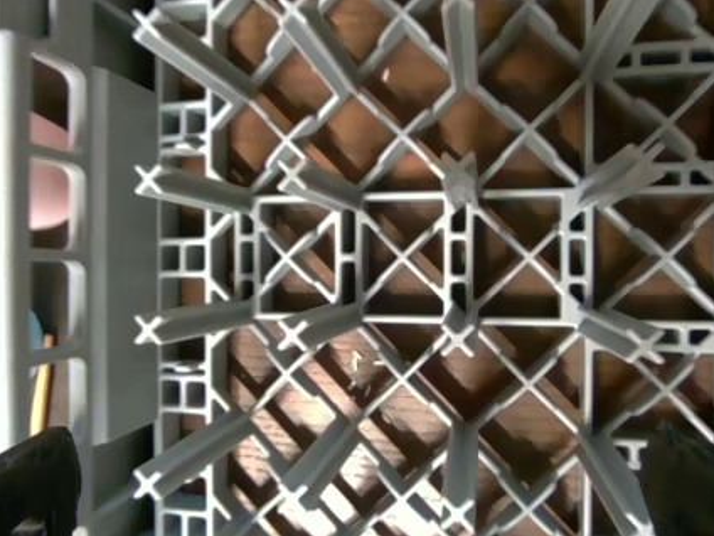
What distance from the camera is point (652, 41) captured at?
227mm

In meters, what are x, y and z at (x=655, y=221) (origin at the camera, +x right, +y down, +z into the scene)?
(0.126, -0.020, 0.228)

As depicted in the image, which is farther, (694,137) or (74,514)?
(694,137)

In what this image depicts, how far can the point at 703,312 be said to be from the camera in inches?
8.80

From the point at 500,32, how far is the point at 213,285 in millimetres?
173

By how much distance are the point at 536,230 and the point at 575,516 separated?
0.418 ft

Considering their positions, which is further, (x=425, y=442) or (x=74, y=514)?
(x=425, y=442)

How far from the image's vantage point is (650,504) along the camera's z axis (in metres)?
0.086

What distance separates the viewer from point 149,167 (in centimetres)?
26.5

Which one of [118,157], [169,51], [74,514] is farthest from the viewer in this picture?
[118,157]

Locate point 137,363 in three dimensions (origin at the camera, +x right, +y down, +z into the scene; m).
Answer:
(-0.103, 0.045, 0.257)

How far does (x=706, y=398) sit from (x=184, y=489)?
0.247 metres

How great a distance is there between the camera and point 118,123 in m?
0.246

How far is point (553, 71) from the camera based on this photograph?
23.8 cm

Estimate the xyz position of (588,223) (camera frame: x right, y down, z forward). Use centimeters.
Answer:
(9.7, -1.9, 22.8)

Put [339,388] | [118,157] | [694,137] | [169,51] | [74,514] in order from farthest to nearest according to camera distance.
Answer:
[339,388] > [118,157] > [694,137] > [169,51] > [74,514]

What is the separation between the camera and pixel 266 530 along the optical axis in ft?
0.894

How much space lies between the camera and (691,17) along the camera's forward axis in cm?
21.5

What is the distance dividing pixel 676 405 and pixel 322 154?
189 millimetres

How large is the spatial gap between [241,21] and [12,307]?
0.566 feet

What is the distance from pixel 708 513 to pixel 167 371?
9.64 inches

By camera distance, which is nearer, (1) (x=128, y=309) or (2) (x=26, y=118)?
(2) (x=26, y=118)

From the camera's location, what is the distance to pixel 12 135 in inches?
7.67
